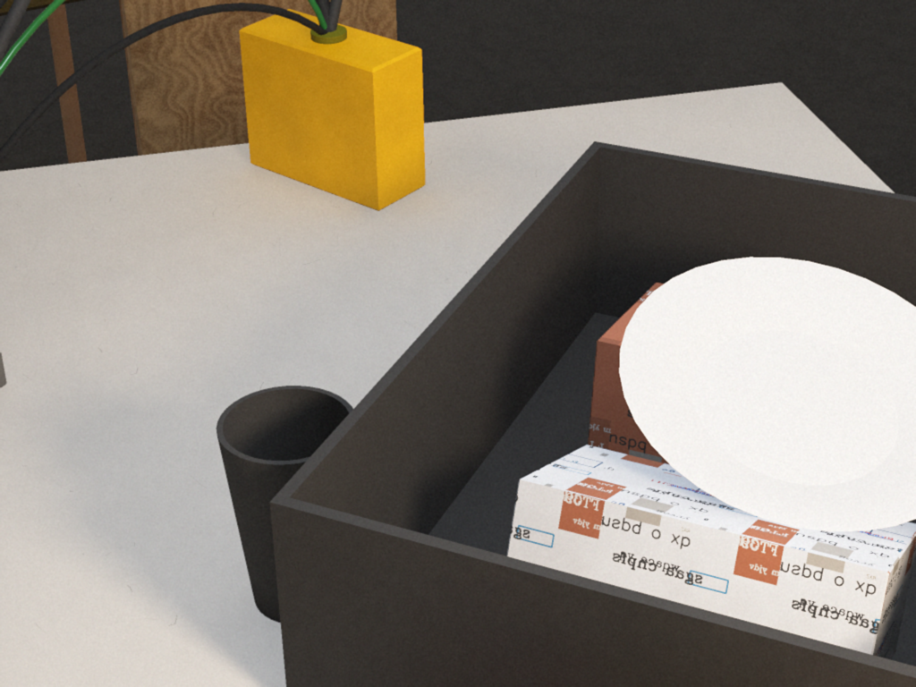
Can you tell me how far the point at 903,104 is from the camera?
2.900 m

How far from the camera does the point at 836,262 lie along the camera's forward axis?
102.9 centimetres

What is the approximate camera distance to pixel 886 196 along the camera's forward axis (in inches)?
39.19

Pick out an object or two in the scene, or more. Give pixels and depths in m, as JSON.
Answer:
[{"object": "plate", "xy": [781, 390], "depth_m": 0.870}]

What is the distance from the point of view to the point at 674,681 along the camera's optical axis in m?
0.708

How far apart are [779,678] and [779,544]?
87mm

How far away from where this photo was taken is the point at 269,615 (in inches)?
34.34

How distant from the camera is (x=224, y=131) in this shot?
7.088 feet

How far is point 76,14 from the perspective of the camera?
3314 mm

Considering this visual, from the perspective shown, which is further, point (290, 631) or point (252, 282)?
point (252, 282)

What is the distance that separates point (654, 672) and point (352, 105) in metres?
0.613

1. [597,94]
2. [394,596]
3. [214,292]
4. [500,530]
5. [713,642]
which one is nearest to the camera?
[713,642]

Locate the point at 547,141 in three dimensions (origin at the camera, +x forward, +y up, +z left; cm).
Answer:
(134.9, 15.7, -7.0)

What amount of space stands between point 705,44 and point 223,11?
2.111m

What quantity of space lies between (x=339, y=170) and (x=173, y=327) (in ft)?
0.677

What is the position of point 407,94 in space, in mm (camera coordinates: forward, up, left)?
(1233, 177, 36)

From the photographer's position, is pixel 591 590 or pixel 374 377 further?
pixel 374 377

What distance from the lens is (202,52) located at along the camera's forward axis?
210.1 cm
